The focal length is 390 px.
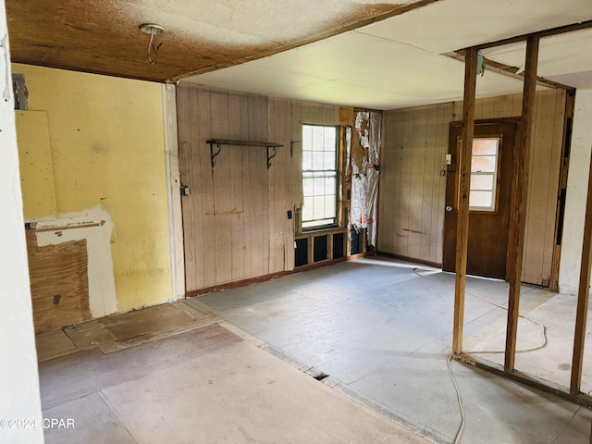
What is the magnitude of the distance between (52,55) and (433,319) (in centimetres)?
394

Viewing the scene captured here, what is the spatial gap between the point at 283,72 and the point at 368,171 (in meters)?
2.93

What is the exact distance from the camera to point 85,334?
3326 millimetres

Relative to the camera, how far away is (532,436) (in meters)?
2.08

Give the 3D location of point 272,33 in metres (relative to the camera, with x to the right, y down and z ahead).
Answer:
(-0.15, -1.21, 2.49)

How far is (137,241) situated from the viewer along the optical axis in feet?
12.7

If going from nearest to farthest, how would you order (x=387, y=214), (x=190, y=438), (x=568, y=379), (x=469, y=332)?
1. (x=190, y=438)
2. (x=568, y=379)
3. (x=469, y=332)
4. (x=387, y=214)

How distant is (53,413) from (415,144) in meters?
5.28

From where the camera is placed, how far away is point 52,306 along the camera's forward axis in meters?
3.40

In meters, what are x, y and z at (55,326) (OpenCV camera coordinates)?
(-2.13, 0.92, 3.42)

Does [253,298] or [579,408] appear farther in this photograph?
[253,298]

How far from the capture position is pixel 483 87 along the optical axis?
4270mm

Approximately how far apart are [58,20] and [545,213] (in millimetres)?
5039

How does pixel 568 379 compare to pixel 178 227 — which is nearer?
pixel 568 379

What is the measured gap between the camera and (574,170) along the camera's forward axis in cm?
436

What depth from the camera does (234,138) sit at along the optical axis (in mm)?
4488

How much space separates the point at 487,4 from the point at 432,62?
119 centimetres

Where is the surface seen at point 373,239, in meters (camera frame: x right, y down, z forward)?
(1.28, 0.28, 6.41)

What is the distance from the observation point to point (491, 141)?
4891mm

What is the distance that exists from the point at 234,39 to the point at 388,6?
106 centimetres

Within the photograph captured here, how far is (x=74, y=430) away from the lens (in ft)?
6.99

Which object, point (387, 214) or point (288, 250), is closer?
point (288, 250)

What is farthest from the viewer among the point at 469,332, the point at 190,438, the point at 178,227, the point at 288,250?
the point at 288,250
